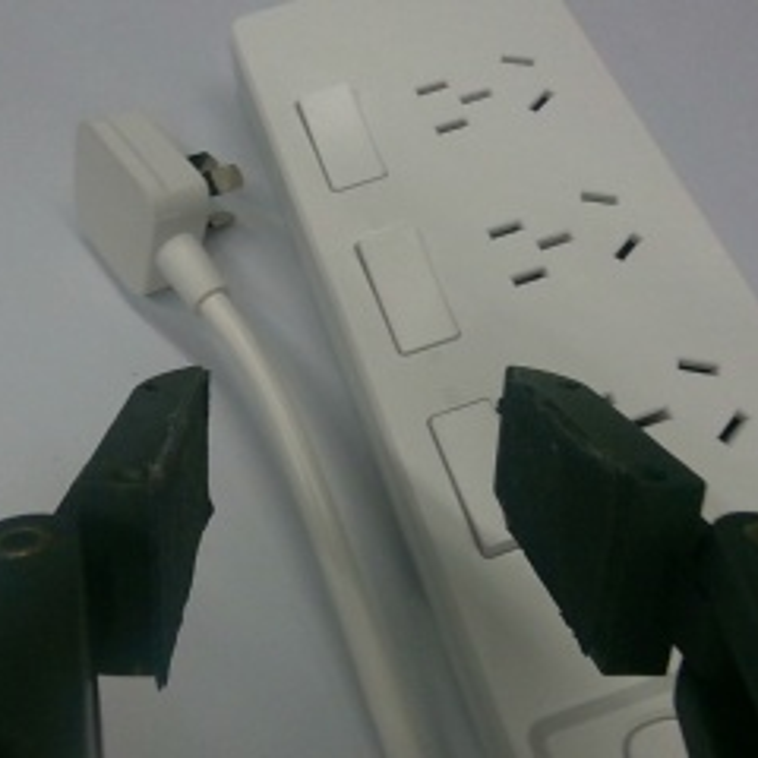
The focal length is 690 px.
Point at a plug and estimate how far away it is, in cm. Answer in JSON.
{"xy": [146, 187], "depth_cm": 15.3}
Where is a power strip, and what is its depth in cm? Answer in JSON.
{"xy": [510, 244], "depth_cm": 15.4}
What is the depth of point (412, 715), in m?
0.133
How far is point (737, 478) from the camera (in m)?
0.132
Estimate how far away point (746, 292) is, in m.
0.145
